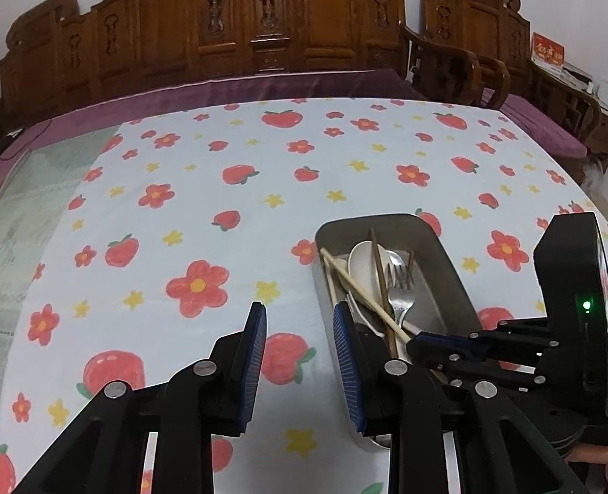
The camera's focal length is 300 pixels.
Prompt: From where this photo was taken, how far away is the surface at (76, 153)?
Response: Approx. 50.4 centimetres

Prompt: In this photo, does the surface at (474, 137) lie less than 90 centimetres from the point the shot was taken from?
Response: Yes

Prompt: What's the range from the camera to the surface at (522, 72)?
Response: Approx. 111.0 centimetres

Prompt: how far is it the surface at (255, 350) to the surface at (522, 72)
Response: Approx. 185.3 centimetres

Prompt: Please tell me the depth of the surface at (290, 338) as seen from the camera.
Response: Approx. 26.6 centimetres

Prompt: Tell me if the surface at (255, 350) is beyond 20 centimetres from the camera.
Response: No

